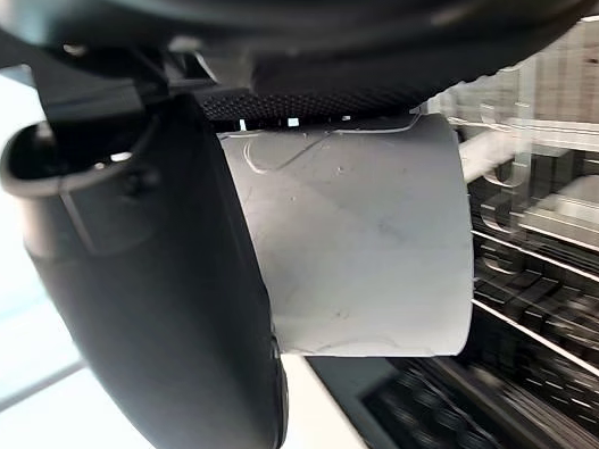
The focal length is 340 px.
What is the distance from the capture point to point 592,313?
1.174ft

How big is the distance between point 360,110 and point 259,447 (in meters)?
0.08

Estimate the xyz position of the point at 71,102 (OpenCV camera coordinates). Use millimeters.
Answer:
(-32, -17, 47)

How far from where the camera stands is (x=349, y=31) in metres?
0.04

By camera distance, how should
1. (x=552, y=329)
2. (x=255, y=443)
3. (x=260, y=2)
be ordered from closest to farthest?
(x=260, y=2)
(x=255, y=443)
(x=552, y=329)

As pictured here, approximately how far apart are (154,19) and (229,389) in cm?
5.8

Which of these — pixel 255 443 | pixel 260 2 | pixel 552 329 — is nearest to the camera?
pixel 260 2

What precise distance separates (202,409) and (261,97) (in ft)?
0.22

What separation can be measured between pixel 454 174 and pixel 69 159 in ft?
0.26

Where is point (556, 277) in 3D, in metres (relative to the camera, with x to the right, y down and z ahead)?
(0.292, 0.061, 0.399)

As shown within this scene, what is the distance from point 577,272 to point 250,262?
1.505 feet

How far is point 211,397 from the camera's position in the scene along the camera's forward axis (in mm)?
61

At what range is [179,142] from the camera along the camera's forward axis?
0.05 meters

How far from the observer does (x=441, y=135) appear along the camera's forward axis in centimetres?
8.5

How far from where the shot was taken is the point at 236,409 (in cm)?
6.5

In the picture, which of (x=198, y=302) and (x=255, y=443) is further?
(x=255, y=443)

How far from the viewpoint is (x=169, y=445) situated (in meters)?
0.07

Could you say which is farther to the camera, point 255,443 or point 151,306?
point 255,443

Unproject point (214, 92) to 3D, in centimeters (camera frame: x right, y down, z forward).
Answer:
(-2.0, -3.1, 7.9)

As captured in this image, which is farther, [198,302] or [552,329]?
[552,329]

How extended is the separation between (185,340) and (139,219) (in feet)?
0.07

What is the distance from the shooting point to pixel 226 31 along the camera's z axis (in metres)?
0.04

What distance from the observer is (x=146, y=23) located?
4.1 cm
